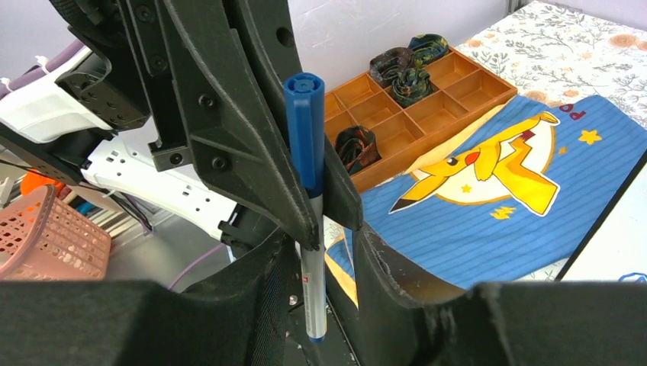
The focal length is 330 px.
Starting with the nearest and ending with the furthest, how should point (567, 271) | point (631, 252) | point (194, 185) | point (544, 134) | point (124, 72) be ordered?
point (124, 72) → point (631, 252) → point (567, 271) → point (194, 185) → point (544, 134)

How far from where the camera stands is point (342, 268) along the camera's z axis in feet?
1.65

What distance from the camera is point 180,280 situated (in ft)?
2.00

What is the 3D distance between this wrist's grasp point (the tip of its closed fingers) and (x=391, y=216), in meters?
0.39

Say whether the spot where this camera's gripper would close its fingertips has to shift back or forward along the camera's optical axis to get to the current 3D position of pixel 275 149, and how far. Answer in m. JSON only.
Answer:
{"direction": "back", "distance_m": 0.034}

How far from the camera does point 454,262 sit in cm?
45.1

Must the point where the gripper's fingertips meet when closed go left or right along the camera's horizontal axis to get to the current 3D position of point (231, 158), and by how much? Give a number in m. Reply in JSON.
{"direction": "left", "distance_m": 0.043}

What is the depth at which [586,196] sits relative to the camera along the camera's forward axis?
44.3 cm

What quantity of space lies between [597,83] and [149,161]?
730mm

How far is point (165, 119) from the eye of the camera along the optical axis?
6.14 inches

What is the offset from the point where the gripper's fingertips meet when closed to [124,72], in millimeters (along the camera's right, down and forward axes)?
(-139, -97, 76)

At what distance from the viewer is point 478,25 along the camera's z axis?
80.3 cm

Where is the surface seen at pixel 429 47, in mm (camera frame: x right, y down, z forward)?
(215, -292, 687)

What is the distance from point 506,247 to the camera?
17.31 inches

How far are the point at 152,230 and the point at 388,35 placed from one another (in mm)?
676

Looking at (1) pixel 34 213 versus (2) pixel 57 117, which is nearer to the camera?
(2) pixel 57 117

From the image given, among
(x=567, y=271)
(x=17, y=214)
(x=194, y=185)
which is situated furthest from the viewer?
(x=17, y=214)

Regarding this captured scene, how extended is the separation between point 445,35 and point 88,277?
36.98 inches

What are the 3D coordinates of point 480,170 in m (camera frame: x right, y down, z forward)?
(0.242, -0.026, 0.518)

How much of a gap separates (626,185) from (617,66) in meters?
0.40

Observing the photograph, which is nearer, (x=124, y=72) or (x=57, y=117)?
(x=124, y=72)

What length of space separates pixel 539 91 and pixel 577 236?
0.30m

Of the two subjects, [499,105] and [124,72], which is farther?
[499,105]

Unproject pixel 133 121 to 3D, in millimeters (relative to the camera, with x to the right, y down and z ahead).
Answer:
(-149, -51, 253)

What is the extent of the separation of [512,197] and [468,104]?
225mm

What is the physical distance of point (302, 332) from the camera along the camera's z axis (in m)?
0.47

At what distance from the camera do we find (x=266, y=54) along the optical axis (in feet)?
0.41
